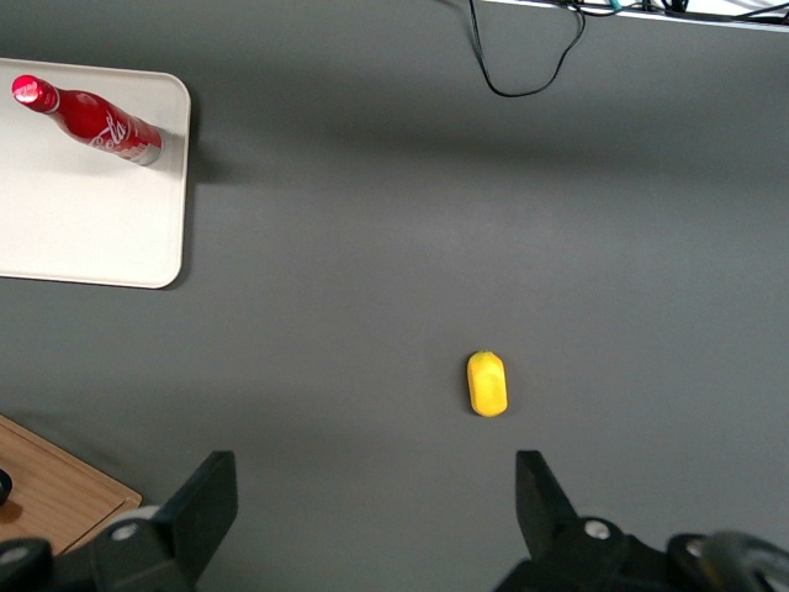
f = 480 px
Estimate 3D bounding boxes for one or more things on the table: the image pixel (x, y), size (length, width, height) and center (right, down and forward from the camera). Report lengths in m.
yellow block: [486, 375]; [0.076, 0.043, 0.044]; [0.114, 0.108, 0.596] m

